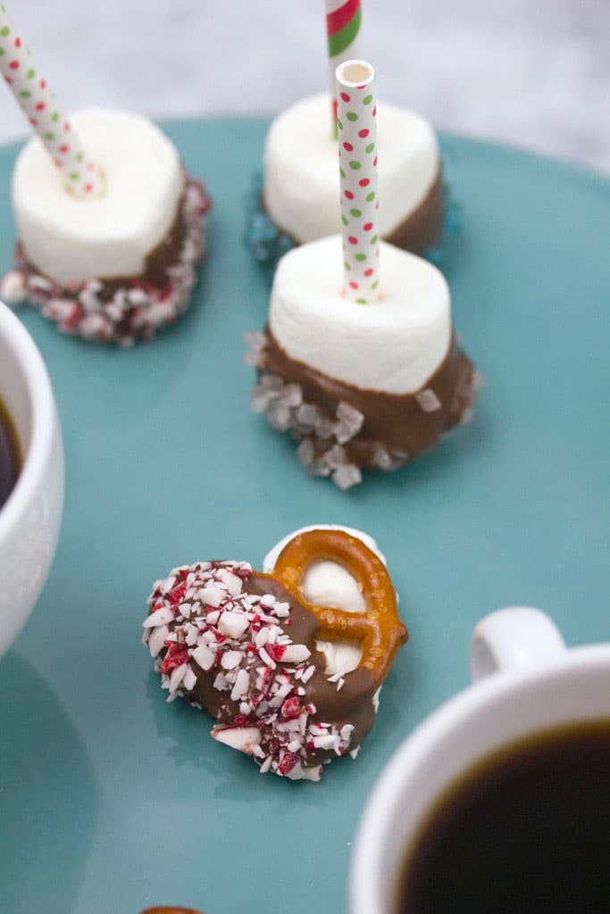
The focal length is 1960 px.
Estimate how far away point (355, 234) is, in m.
0.32
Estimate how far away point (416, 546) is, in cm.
32.9
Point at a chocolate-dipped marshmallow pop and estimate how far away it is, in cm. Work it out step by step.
Position in the image: (360, 328)
Edge pixels: (353, 61), (360, 477)
Apparent size = √((360 - 353)² + (477 - 61)²) = 416 px
Real size ≈ 7.0 cm
Distance = focal length · real size / apparent size = 1960 · 7.0 / 416 = 33.0 cm
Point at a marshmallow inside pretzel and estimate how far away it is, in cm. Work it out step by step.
Position in the image: (332, 594)
Edge pixels: (315, 524), (348, 672)
Apparent size = √((348 - 315)² + (672 - 524)²) = 152 px
Real size ≈ 2.4 cm
Distance = focal length · real size / apparent size = 1960 · 2.4 / 152 = 30.9 cm
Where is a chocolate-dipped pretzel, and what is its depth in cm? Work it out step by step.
Position in the image: (275, 652)
Edge pixels: (149, 612), (380, 684)
Apparent size = √((380 - 149)² + (684 - 612)²) = 242 px
Real size ≈ 3.7 cm
Distance = focal length · real size / apparent size = 1960 · 3.7 / 242 = 30.0 cm
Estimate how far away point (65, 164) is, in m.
0.34
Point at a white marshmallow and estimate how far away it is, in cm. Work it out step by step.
Position in the image: (363, 330)
Edge pixels: (272, 292), (448, 343)
Apparent size = √((448 - 272)² + (343 - 292)²) = 183 px
Real size ≈ 3.1 cm
Distance = focal length · real size / apparent size = 1960 · 3.1 / 183 = 33.2 cm
